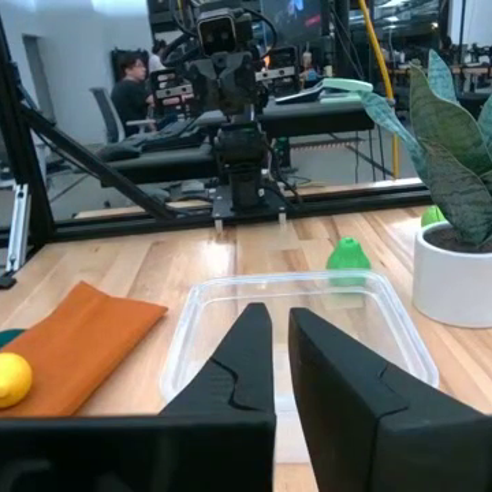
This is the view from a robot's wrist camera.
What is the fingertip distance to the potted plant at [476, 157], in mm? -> 327 millimetres.
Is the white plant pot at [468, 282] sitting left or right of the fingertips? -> Right.
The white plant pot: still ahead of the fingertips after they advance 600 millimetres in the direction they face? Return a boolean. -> False
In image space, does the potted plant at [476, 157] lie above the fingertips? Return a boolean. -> True.
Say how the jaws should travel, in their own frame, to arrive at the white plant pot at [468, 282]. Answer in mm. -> Right 201 millimetres / down 108 millimetres / forward 264 millimetres.
